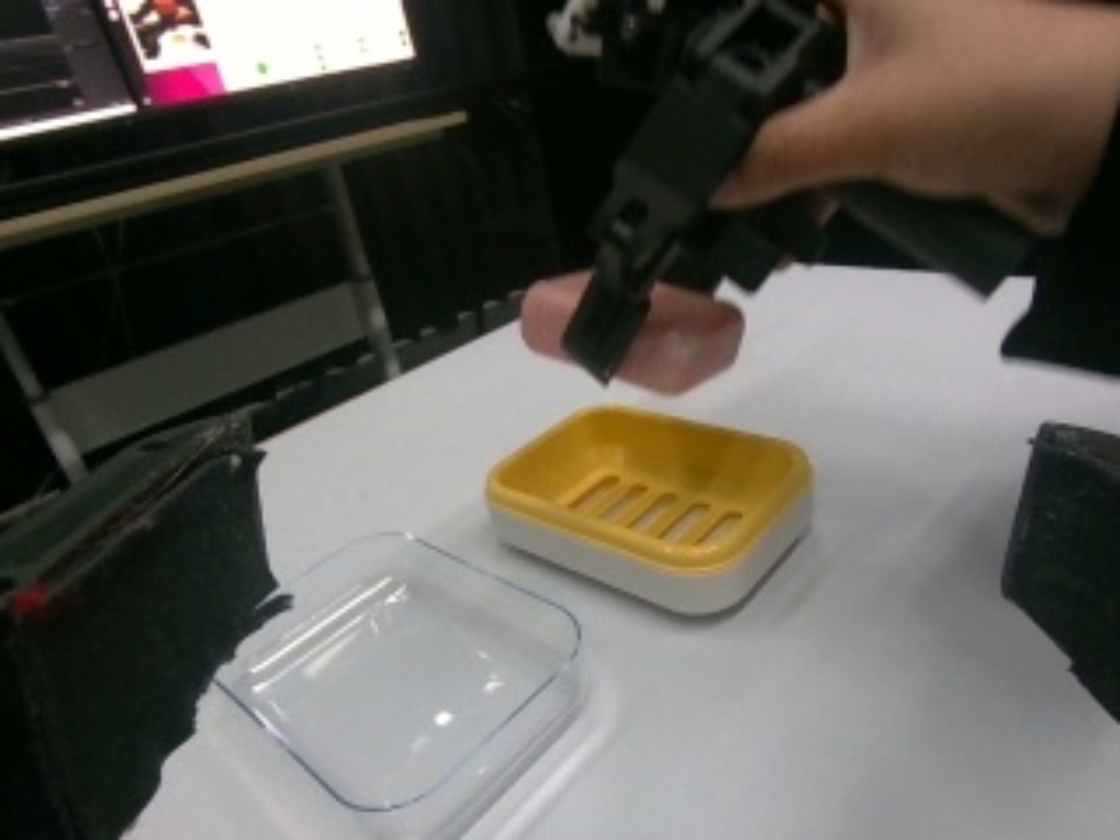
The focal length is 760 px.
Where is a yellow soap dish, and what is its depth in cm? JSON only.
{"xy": [652, 502], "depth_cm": 35.5}
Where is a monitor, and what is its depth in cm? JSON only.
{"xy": [120, 61], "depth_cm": 150.0}
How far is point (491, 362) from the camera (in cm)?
57.8
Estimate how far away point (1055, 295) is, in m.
0.213
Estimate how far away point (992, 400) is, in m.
0.402
